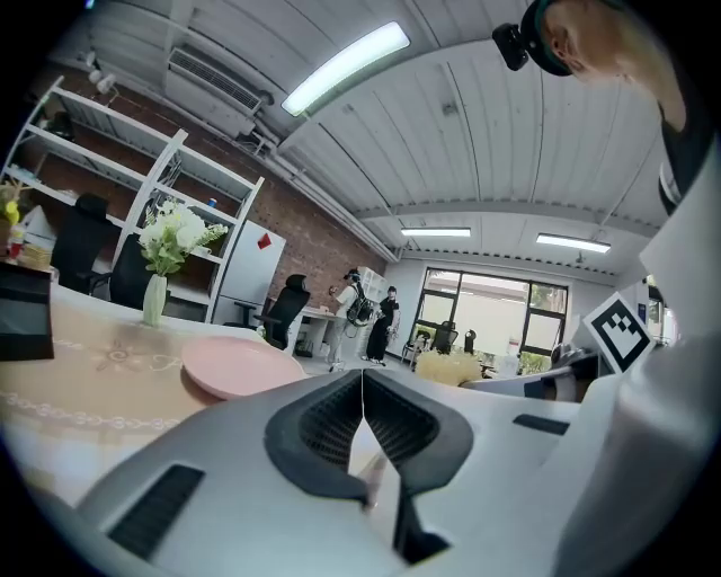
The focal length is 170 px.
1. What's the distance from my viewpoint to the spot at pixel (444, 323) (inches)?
about 141.7in
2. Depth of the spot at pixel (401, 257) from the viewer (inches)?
about 183.2in
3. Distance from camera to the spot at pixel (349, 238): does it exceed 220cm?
yes
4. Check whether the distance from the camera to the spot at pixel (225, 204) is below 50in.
no
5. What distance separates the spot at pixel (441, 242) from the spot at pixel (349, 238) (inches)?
about 83.2in
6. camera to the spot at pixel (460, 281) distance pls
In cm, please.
about 383.3cm
